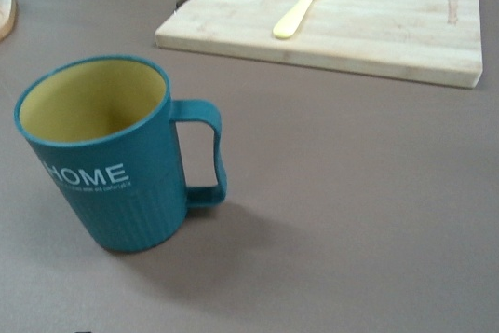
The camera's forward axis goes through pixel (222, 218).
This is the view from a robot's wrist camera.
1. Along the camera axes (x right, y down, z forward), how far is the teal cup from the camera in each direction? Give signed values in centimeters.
(-8.3, -6.7, 24.2)
